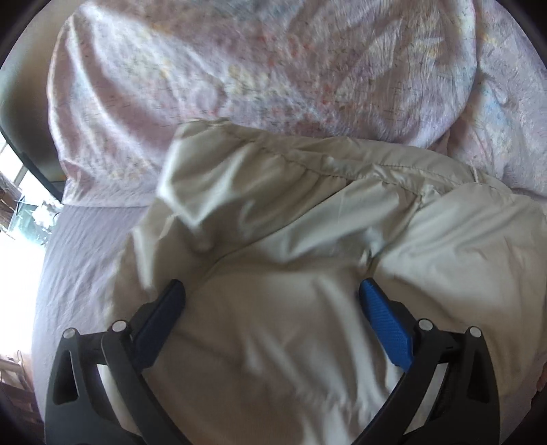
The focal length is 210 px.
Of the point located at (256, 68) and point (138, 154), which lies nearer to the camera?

The point located at (256, 68).

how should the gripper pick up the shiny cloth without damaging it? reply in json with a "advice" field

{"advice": "pinch a raised fold gently, lift slowly, and avoid dragging or snagging the smooth fabric"}

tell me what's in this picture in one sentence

a shiny beige fabric cover lies rumpled in front of a pinkish-grey patterned fabric, with the two gripper fingers at the bottom of the view.

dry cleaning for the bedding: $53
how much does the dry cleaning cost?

it costs $53.

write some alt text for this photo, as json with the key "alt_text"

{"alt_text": "crumpled satiny beige cover in front of a swirly patterned fabric, seen from a camera above a black and blue gripper"}

